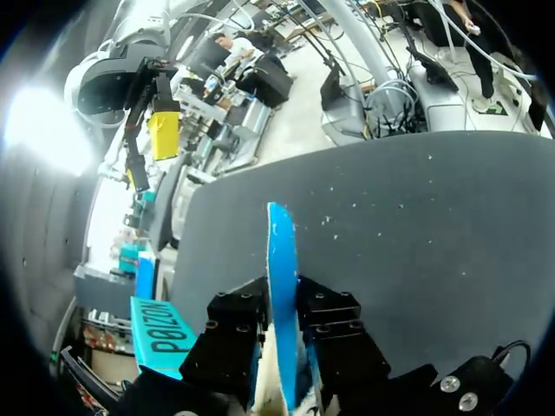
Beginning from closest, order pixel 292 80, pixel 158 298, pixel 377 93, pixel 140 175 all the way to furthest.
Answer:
pixel 140 175, pixel 377 93, pixel 158 298, pixel 292 80

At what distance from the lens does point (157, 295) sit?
39.04 inches

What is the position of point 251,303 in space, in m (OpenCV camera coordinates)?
(-0.014, 0.042, 0.076)

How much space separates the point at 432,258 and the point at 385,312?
0.065 m

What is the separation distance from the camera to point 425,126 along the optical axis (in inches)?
24.91

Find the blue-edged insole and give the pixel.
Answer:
(279, 247)

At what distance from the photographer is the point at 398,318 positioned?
4.79 inches

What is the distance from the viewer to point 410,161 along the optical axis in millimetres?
155

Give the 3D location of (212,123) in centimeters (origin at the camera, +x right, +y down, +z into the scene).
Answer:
(-89.9, -113.8, 200.8)

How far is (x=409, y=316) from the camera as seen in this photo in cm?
11.5

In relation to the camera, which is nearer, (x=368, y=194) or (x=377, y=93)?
(x=368, y=194)

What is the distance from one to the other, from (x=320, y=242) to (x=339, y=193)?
0.061 metres

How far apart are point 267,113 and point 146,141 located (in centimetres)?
138.9

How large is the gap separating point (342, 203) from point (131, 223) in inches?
212.98

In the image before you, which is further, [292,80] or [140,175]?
[292,80]

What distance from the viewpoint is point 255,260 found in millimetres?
274

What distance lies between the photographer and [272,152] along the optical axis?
165.7 centimetres

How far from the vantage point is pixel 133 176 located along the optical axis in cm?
16.0
